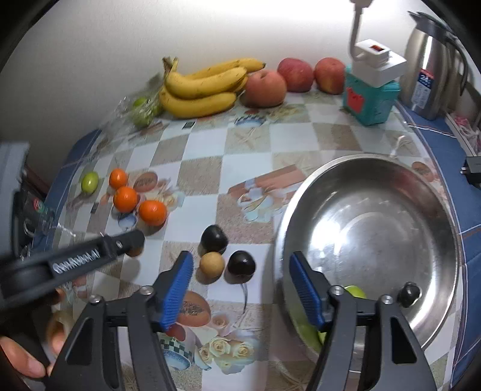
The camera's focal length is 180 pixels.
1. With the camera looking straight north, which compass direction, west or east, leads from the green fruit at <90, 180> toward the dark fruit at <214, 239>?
East
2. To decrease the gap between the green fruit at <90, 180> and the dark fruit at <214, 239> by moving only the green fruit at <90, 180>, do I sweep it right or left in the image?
Right
